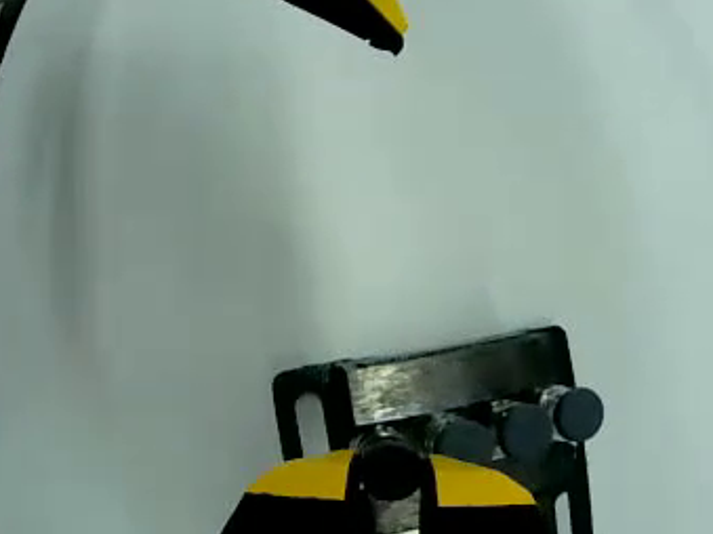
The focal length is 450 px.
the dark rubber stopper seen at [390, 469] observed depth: 10.8 centimeters
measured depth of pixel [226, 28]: 22.8 centimeters
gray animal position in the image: gray animal not visible
